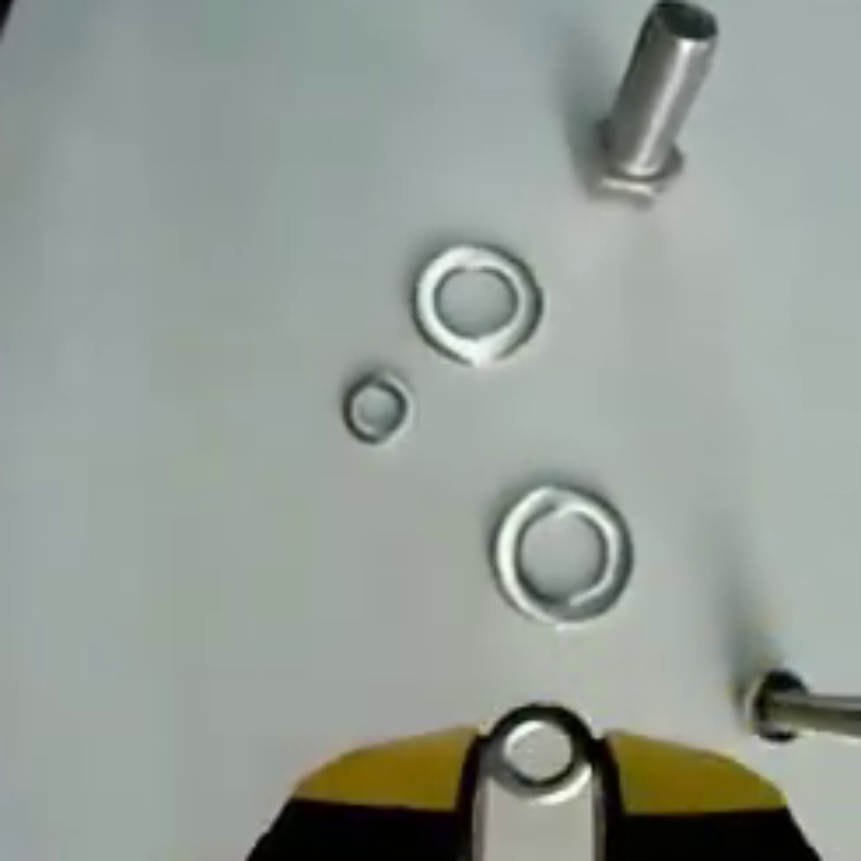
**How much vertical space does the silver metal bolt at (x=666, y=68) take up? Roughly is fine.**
7 cm

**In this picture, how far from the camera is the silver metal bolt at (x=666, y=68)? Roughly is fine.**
16 cm

